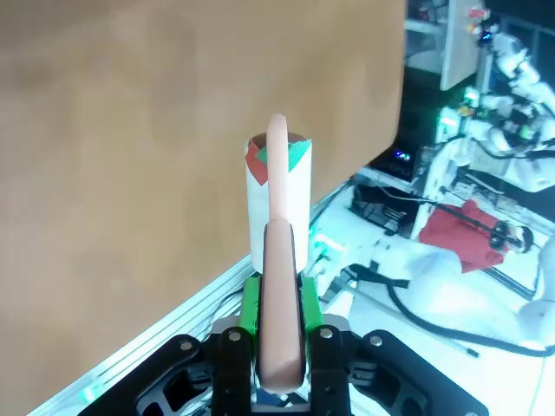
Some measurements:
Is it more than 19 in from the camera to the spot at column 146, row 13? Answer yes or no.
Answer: No
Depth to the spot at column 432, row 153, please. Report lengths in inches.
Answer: 63.9 in
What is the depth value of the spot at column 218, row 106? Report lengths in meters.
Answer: 0.337 m
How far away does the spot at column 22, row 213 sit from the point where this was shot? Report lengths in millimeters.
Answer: 212 mm
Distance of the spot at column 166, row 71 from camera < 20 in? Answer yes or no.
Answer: Yes
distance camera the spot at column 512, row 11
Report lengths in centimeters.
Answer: 257.3 cm
